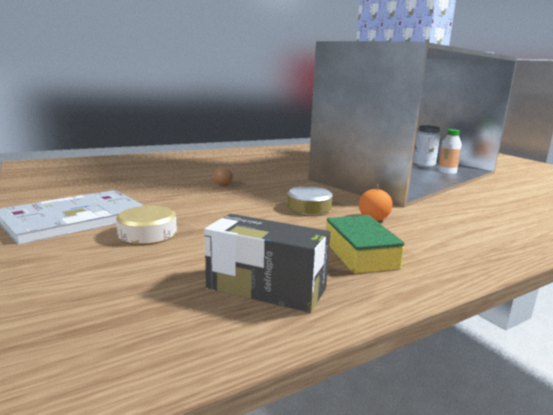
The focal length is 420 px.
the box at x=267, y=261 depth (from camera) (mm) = 467
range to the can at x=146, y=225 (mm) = 617
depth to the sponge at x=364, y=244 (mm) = 550
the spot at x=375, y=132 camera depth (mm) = 849
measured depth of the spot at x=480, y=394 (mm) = 1328
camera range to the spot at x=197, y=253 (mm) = 607
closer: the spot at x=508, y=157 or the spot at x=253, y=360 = spot at x=253, y=360
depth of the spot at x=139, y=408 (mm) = 336
